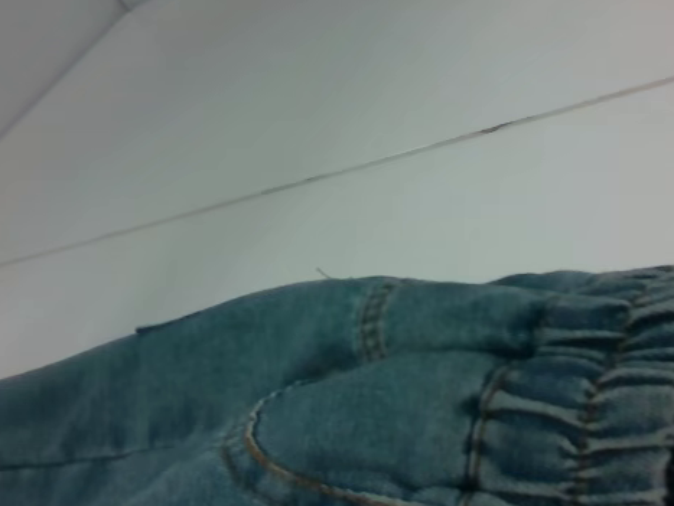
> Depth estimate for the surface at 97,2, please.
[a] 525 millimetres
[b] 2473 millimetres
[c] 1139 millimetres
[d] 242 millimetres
[c] 1139 millimetres
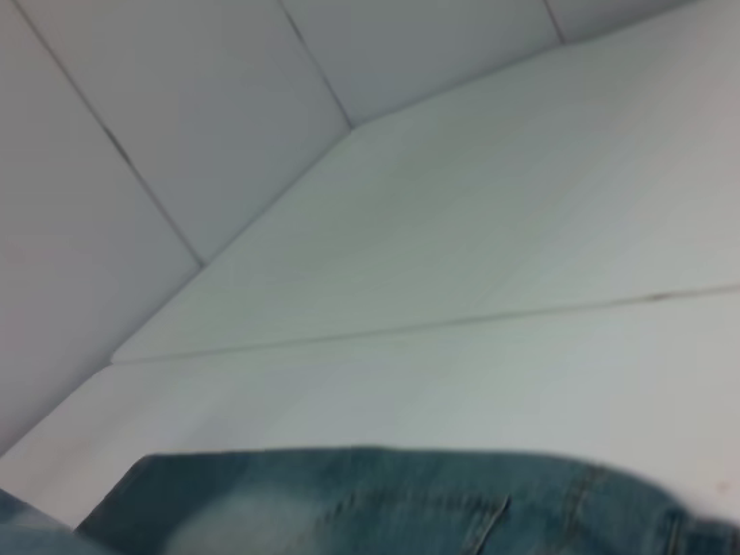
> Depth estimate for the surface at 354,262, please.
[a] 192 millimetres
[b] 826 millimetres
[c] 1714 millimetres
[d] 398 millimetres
[b] 826 millimetres
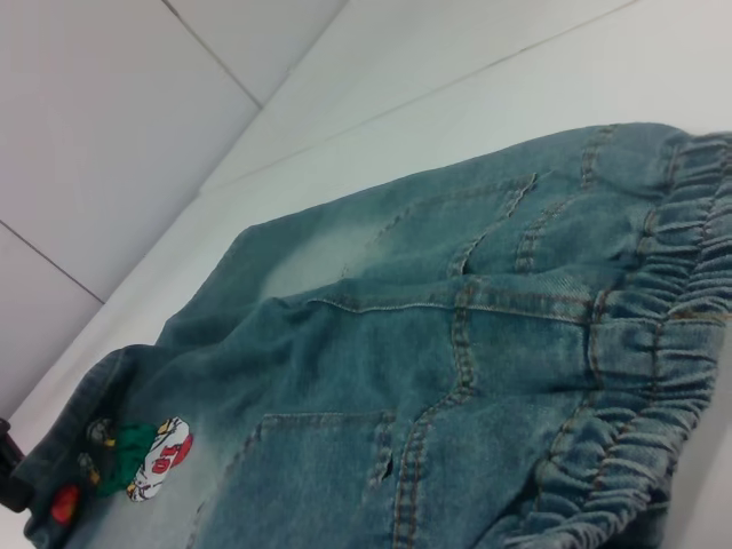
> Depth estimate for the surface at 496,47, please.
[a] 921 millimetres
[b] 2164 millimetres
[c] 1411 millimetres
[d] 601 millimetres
[d] 601 millimetres
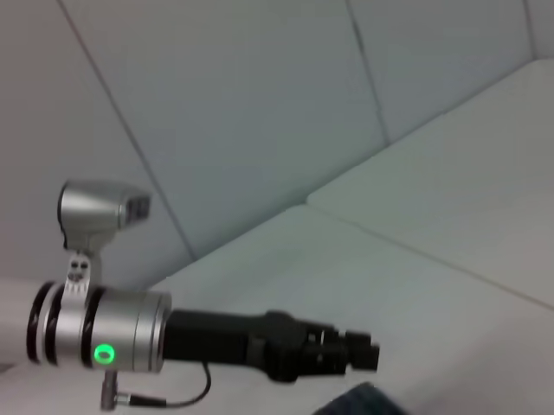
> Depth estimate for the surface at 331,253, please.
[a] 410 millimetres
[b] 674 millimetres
[b] 674 millimetres
